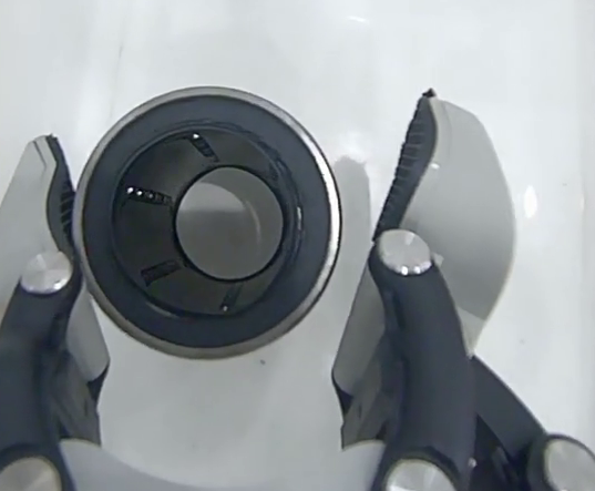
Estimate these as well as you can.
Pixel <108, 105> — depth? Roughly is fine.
17 cm.

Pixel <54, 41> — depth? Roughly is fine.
16 cm.

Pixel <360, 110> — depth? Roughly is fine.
17 cm.

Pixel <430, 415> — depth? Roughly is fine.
7 cm.

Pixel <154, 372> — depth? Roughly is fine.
17 cm.

